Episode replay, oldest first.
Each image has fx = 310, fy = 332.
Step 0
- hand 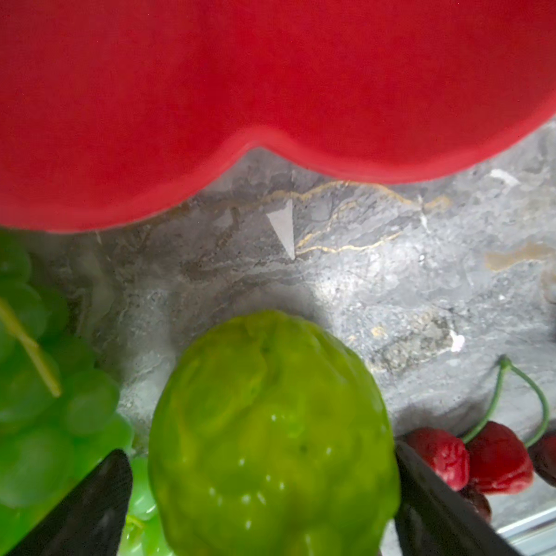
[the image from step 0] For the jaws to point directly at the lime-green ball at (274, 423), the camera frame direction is up.
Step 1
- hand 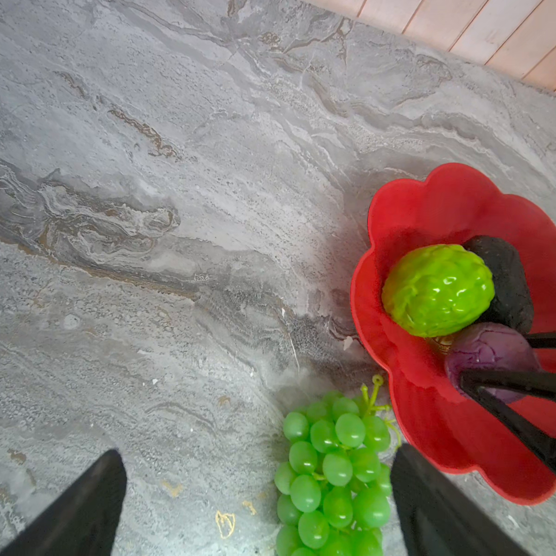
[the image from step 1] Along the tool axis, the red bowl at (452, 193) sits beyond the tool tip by 23.4 centimeters.
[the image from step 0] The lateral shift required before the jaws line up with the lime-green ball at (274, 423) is 0.4 centimeters right.
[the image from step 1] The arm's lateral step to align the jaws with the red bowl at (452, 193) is 18.6 centimeters right.
